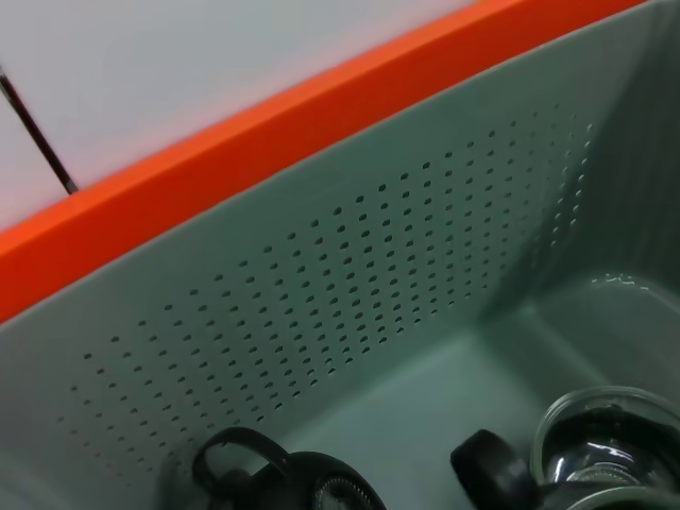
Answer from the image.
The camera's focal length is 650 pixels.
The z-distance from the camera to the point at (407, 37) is 0.21 m.
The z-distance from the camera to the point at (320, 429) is 0.34 m.
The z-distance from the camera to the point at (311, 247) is 0.25 m.
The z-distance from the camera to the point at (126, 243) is 0.20 m.
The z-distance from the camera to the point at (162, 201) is 0.20 m.
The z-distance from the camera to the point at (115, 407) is 0.25 m.
